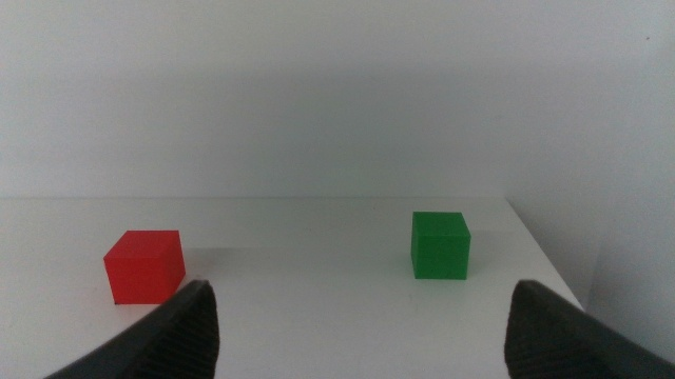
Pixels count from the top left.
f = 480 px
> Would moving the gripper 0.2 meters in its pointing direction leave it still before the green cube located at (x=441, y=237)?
yes
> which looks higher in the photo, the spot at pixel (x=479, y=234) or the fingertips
The spot at pixel (x=479, y=234) is higher in the photo.
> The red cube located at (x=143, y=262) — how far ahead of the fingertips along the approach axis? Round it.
Approximately 0.28 meters.
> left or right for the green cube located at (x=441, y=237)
The green cube located at (x=441, y=237)? right.
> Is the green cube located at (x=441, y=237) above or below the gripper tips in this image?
In the image, the green cube located at (x=441, y=237) is above the gripper tips.
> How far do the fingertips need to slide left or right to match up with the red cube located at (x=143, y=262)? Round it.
From here, 0.18 meters left.
